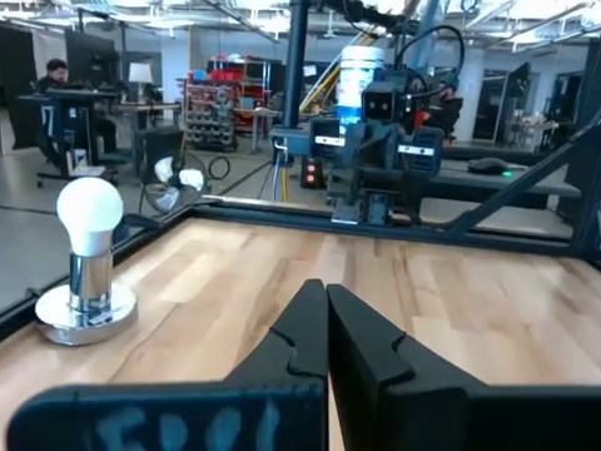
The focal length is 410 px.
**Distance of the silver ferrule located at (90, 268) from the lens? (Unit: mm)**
Roughly 341 millimeters from the viewpoint.

